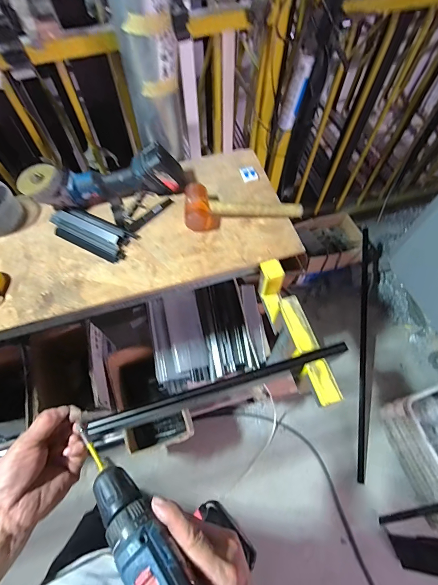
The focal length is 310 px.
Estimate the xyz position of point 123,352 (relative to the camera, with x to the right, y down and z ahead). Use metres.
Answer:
(-0.355, 0.224, 1.169)

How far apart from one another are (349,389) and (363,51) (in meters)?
1.874

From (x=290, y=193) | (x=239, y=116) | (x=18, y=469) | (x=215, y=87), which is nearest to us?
(x=18, y=469)

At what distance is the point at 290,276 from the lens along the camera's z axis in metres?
1.701

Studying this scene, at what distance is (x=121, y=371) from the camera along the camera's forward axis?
4.027 feet

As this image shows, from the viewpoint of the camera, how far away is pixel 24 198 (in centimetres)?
79.8

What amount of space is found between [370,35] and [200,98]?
3.350 ft

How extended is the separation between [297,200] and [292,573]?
1.559 metres

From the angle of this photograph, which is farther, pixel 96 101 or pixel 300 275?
pixel 300 275

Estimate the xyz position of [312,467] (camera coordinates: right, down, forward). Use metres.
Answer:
(0.392, 0.732, 1.313)

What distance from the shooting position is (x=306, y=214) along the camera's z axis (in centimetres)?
170.7

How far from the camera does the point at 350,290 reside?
1.711m

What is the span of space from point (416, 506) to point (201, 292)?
1.170 m

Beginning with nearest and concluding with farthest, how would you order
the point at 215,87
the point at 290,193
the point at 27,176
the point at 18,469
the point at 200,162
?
the point at 18,469
the point at 27,176
the point at 200,162
the point at 215,87
the point at 290,193

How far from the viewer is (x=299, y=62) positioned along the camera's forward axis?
2.968ft

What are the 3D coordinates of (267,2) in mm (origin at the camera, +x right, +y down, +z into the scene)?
(122, -726, 787)

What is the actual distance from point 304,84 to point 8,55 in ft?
2.542

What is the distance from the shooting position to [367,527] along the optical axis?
1.264m

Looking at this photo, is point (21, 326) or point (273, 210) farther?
point (273, 210)

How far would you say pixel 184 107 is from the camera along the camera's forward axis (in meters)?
1.012

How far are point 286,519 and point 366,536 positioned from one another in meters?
0.319

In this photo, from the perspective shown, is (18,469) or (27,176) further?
(27,176)

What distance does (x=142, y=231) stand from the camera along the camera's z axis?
0.760m
